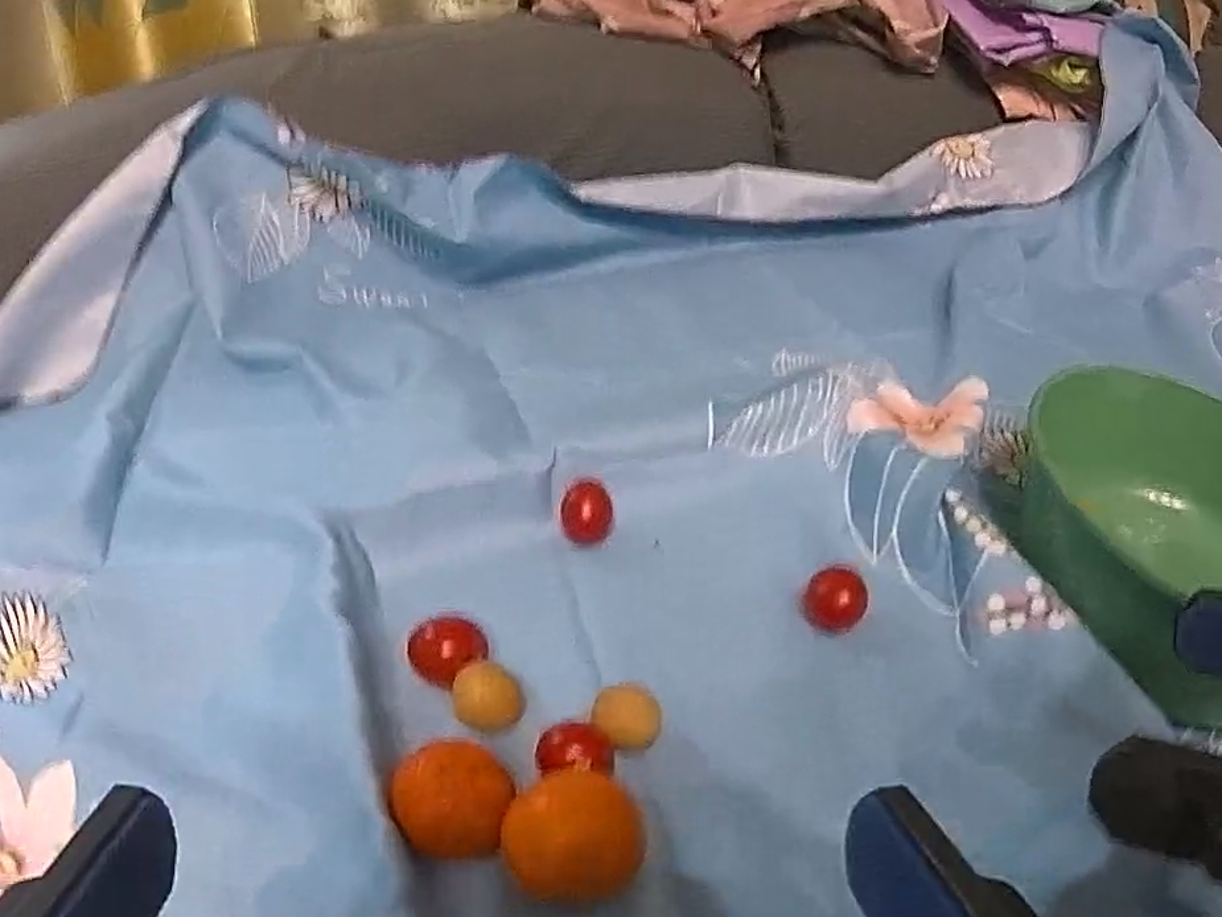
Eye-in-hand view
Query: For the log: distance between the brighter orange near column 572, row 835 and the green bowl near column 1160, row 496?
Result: 383 mm
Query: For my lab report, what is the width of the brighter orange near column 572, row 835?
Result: 44 mm
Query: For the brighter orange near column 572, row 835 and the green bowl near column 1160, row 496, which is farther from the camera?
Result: the green bowl
